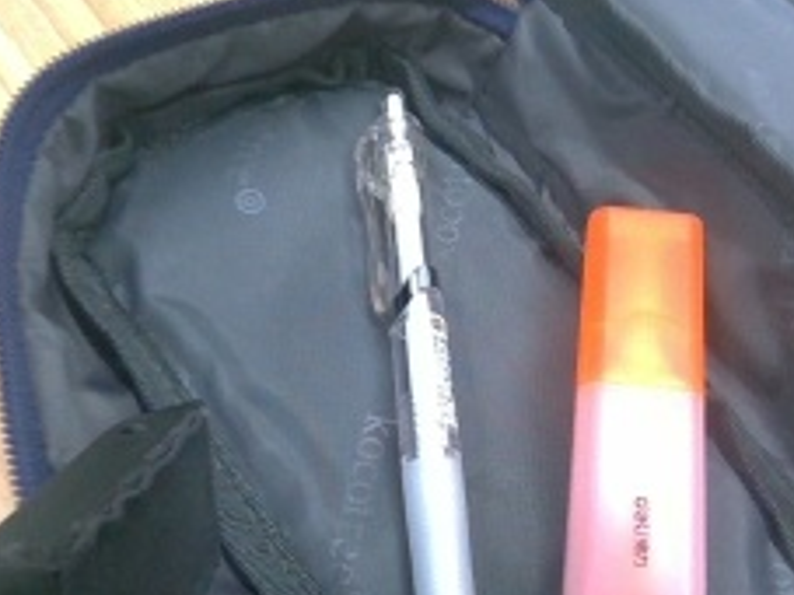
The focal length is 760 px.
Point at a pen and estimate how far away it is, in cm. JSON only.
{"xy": [390, 152], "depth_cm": 17.8}
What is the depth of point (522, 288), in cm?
17.4
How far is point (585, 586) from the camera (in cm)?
13.3
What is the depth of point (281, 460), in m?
0.15
